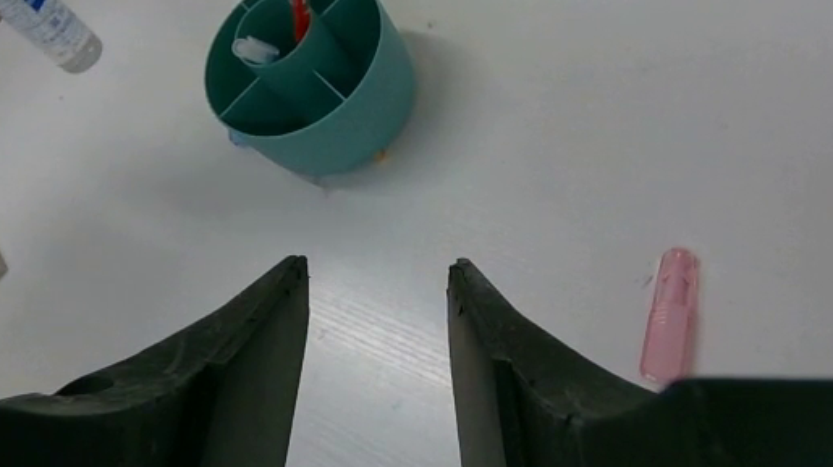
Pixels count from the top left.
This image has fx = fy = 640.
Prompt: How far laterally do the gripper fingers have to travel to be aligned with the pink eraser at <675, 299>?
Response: Just about 17.6 centimetres to the right.

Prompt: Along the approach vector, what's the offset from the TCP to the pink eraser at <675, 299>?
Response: I'd say 12.1 centimetres.

